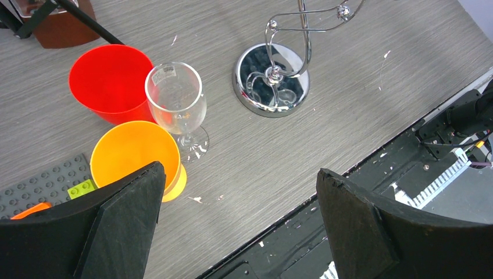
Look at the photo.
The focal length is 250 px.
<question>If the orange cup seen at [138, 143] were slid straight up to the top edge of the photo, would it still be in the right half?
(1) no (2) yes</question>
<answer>(1) no</answer>
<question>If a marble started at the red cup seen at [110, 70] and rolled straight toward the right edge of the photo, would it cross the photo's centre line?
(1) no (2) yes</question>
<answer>(2) yes</answer>
